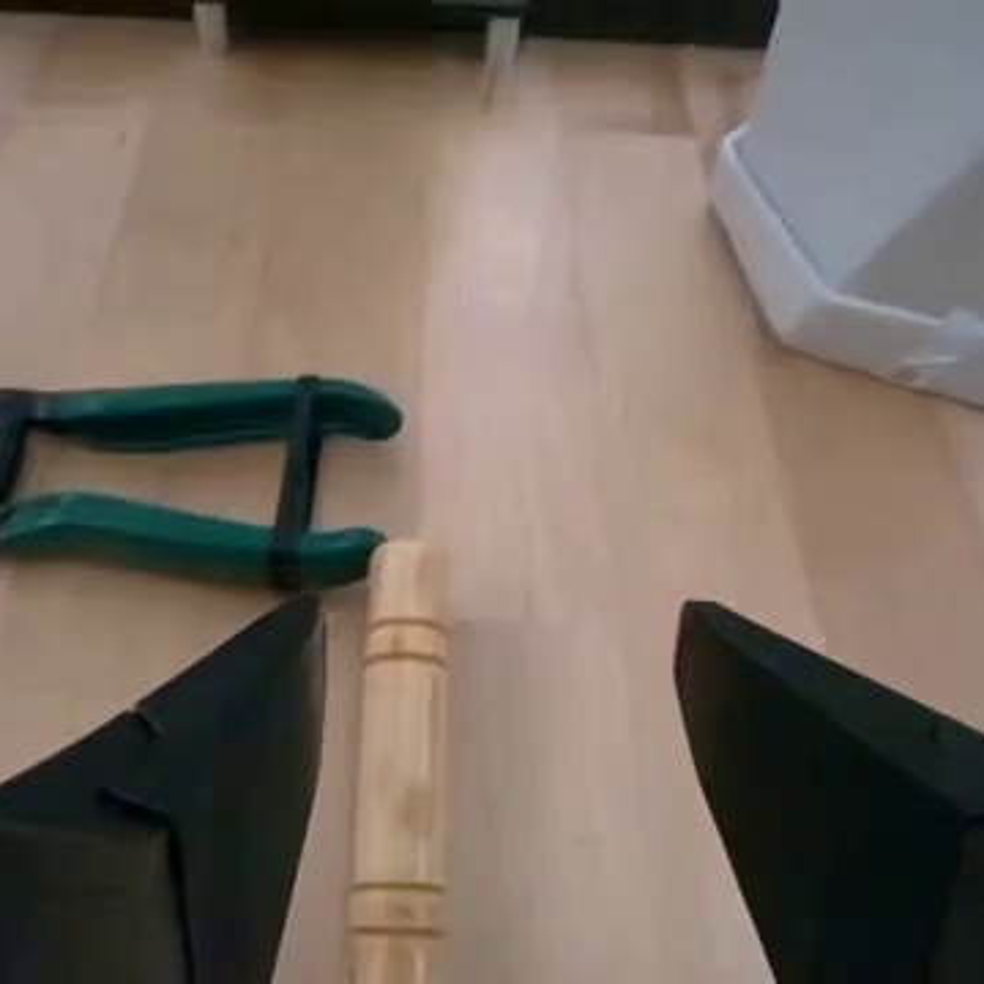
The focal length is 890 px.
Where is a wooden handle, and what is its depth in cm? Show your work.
Position in the image: (392, 903)
Edges: (358, 762), (442, 763)
Size in the image = sqrt((442 - 358)**2 + (763 - 762)**2) = 84 px
Actual size ~ 1.6 cm
Distance from the camera = focal length * actual size / size in the image = 890 * 1.6 / 84 = 17.0 cm
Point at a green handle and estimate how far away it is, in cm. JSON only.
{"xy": [77, 523], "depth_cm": 19.7}
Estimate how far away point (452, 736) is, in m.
0.187
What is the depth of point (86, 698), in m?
0.188
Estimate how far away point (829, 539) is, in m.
0.218
